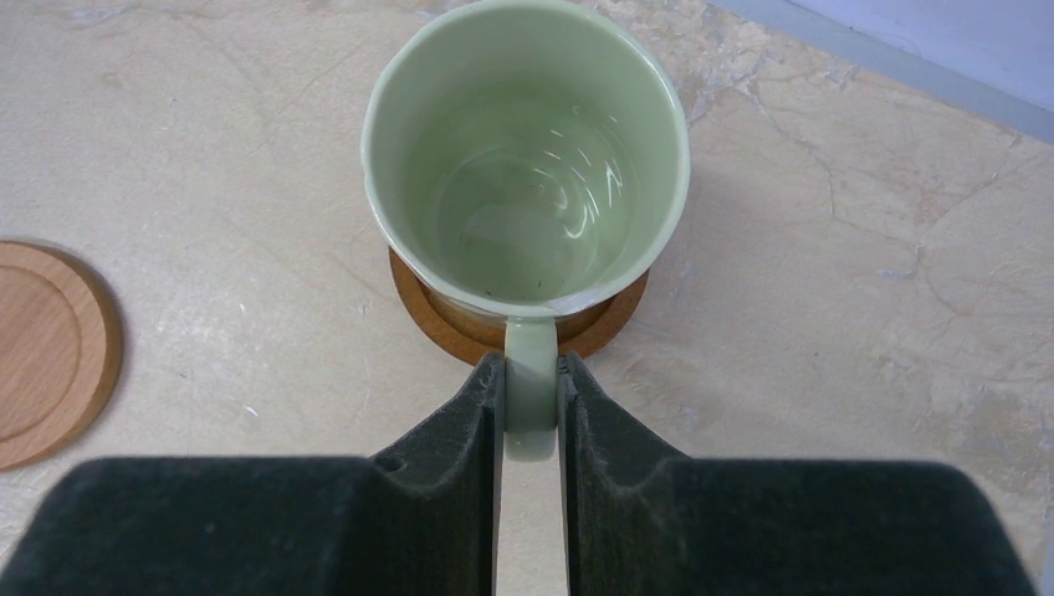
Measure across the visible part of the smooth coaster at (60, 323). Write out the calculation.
Physical size ≈ 7.6 cm
Opposite edges: (61, 253), (61, 447)
Size in pixels = 447 - 253 = 194 px
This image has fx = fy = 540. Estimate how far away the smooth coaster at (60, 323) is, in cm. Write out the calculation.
Depth = focal length × physical size / size in pixels = 540 × 7.6 / 194 = 21.2 cm
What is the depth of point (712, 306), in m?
0.239
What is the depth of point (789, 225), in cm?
24.7
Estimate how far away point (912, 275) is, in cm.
25.0
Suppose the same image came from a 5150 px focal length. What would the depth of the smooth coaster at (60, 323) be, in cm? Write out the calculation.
Depth = focal length × physical size / size in pixels = 5150 × 7.6 / 194 = 201.8 cm
